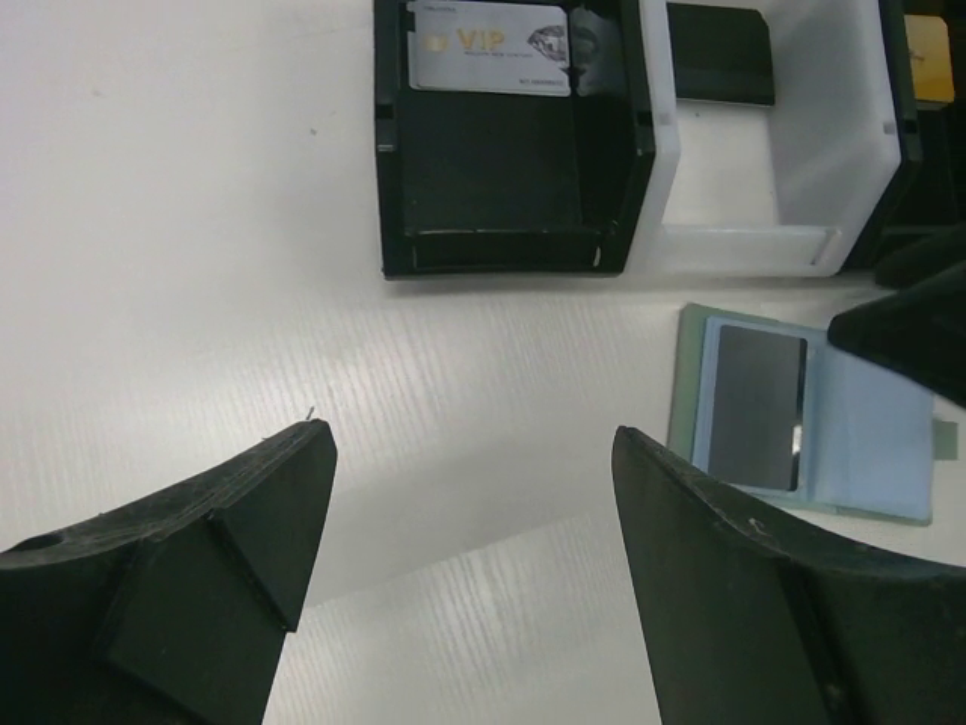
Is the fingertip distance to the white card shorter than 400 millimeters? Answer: Yes.
